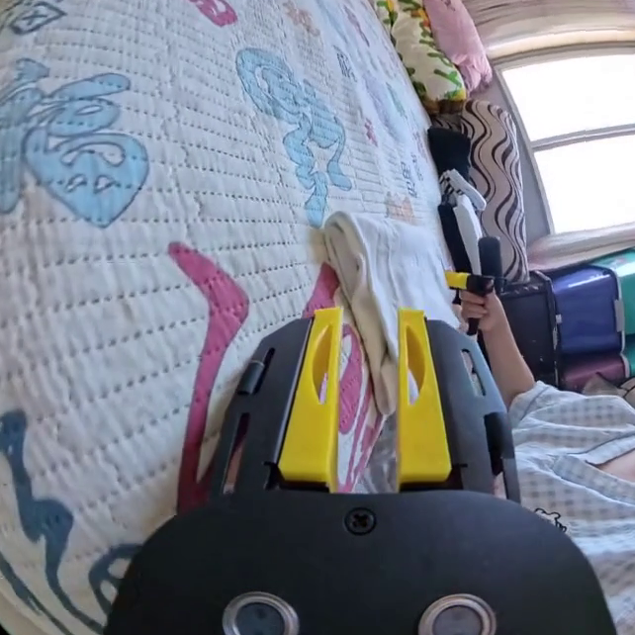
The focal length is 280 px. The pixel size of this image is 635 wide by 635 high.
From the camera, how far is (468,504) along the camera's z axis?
4.4 centimetres

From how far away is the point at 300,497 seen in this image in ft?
0.174

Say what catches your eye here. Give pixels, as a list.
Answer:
- quilt [136, 145]

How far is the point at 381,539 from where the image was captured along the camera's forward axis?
0.043 m

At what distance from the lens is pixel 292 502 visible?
0.171 ft

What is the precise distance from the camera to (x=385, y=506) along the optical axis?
0.159 ft

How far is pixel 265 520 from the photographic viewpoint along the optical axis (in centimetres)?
4.9

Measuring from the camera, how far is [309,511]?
50 millimetres
